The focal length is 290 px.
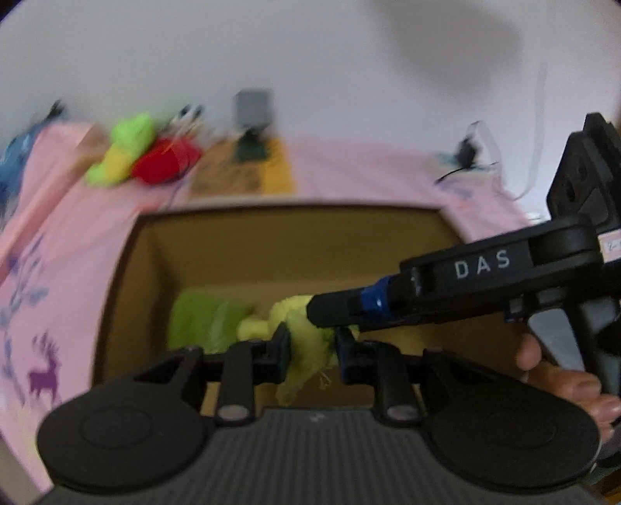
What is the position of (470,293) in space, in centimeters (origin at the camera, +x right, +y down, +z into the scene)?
(4.4, 1.0, 7.5)

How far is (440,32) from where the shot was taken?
0.469 m

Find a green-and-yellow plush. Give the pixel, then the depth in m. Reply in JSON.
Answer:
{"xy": [124, 150], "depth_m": 0.397}

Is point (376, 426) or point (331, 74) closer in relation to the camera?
point (376, 426)

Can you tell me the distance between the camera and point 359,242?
306 mm

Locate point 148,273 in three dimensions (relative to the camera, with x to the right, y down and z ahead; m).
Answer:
(-0.155, 0.014, 0.231)

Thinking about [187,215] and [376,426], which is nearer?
[376,426]

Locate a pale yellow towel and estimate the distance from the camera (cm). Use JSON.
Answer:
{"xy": [307, 346], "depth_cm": 13.5}

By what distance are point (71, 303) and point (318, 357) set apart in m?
0.328

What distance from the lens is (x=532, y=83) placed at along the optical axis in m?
0.561

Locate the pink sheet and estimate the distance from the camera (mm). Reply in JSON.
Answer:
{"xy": [349, 171], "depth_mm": 547}

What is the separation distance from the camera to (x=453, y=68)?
1.758 feet

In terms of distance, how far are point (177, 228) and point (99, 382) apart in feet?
0.508

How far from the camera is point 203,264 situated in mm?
276

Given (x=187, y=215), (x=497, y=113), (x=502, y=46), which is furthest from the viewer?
(x=497, y=113)

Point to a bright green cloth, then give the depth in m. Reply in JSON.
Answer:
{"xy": [202, 319], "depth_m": 0.238}

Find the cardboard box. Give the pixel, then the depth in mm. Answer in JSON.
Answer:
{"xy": [272, 241], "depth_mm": 279}

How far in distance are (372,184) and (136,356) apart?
0.469 metres

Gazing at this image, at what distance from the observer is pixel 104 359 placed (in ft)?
0.440

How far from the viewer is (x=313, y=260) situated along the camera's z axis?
310mm

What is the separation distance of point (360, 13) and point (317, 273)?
0.539m

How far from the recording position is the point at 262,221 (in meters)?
0.259
